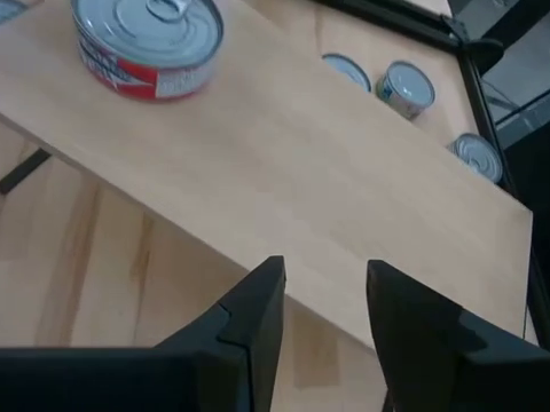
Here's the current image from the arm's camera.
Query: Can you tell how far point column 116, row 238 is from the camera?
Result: 33.6 centimeters.
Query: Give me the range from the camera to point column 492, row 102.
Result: 216.4 centimeters.
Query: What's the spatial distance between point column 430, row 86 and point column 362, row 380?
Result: 43.4 centimeters.
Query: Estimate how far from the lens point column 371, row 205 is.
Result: 26.0 centimeters.
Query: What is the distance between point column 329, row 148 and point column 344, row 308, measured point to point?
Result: 11.5 centimeters.
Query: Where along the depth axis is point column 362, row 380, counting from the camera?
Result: 36.1 centimeters.
